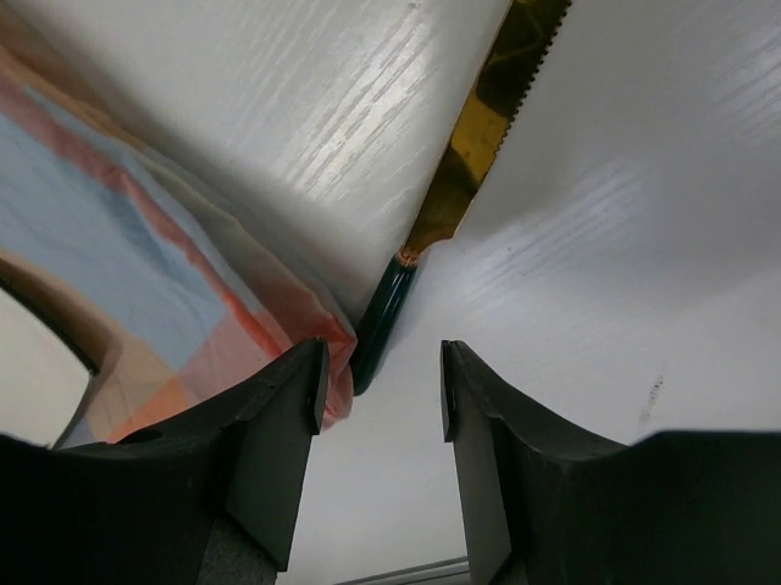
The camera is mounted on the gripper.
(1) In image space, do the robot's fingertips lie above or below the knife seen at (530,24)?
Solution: below
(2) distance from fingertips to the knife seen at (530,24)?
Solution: about 9.9 cm
